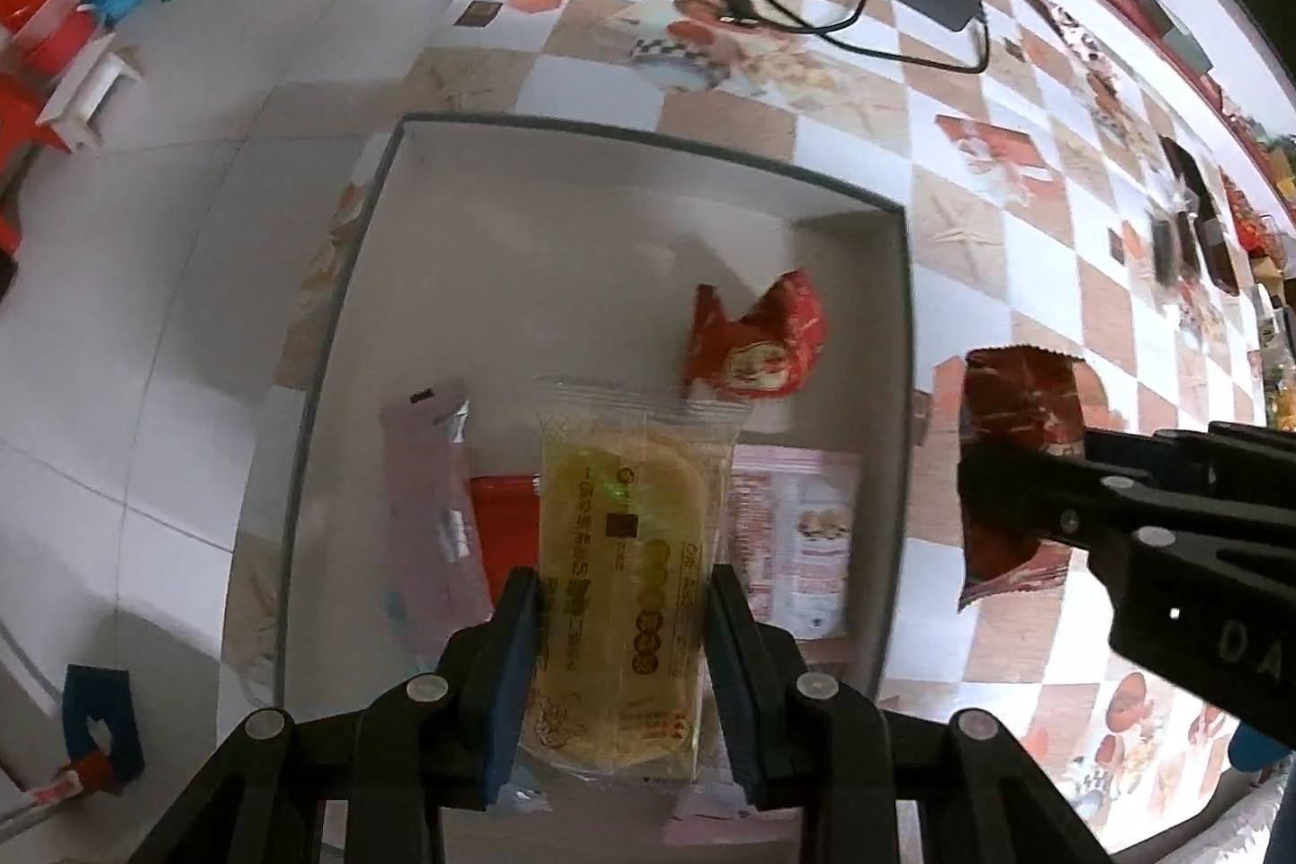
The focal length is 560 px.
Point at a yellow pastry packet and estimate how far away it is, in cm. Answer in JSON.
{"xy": [634, 469], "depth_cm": 12.0}
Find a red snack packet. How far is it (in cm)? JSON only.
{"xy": [760, 355], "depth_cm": 19.9}
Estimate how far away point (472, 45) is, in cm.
23.9
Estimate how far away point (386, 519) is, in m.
0.206
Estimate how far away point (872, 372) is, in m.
0.231
